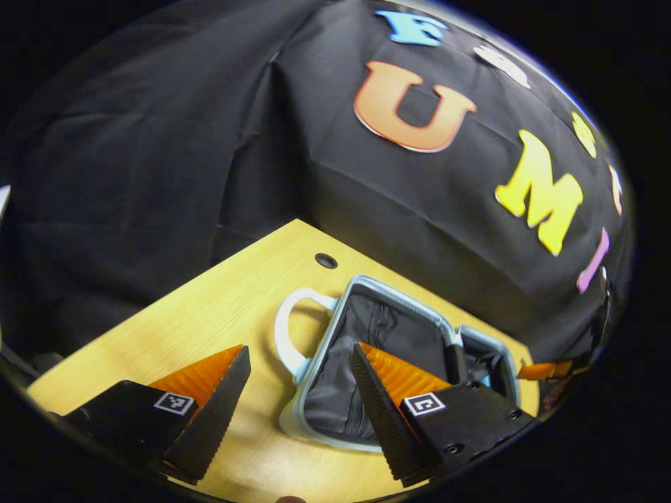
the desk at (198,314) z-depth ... 8 inches
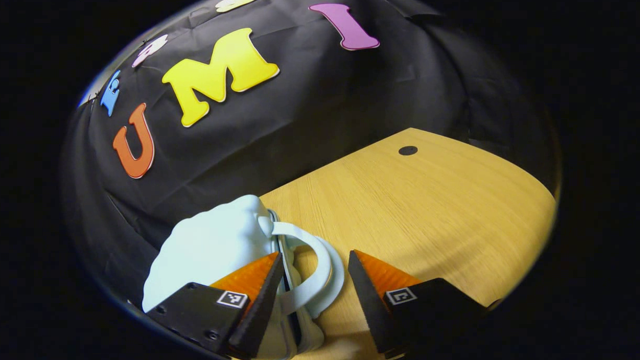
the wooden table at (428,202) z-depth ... 9 inches
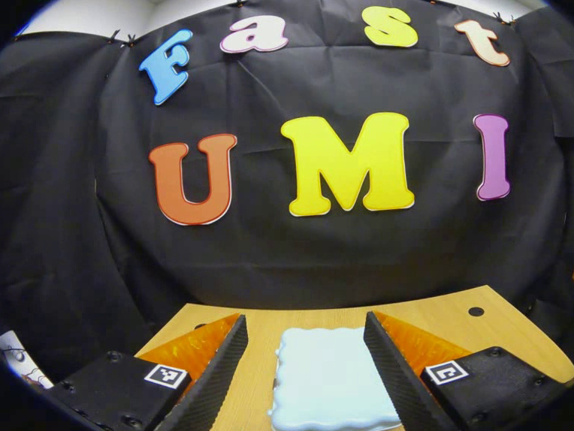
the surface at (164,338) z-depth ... 21 inches
